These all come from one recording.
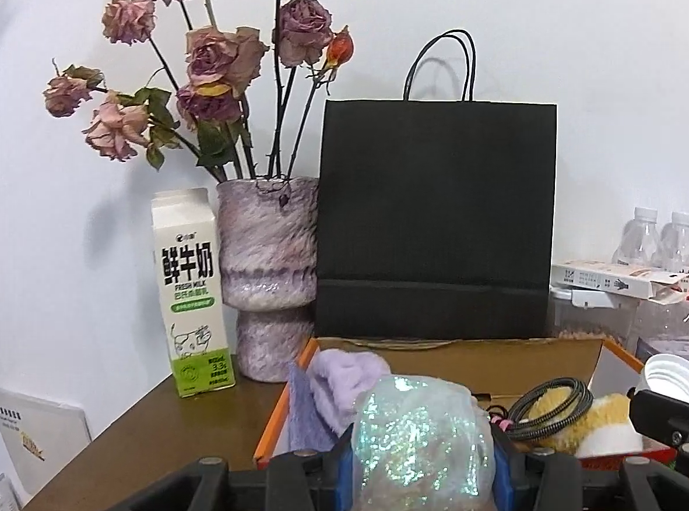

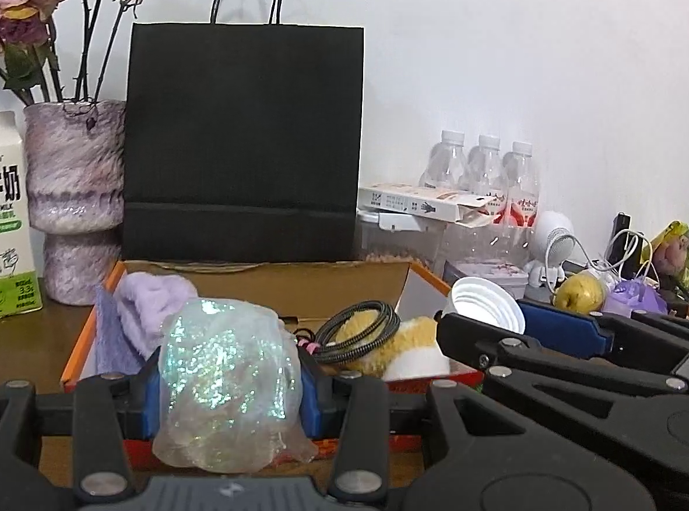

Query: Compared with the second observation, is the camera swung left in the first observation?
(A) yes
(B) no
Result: (A) yes
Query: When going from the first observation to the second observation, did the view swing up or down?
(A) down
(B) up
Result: (A) down
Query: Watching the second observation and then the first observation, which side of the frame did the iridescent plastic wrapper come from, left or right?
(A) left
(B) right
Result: (A) left
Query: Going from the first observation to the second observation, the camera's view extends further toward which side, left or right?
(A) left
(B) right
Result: (B) right
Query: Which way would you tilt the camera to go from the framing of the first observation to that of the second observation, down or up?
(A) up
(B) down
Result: (B) down
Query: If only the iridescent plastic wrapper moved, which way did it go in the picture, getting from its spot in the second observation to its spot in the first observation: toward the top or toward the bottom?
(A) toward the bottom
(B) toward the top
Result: (A) toward the bottom
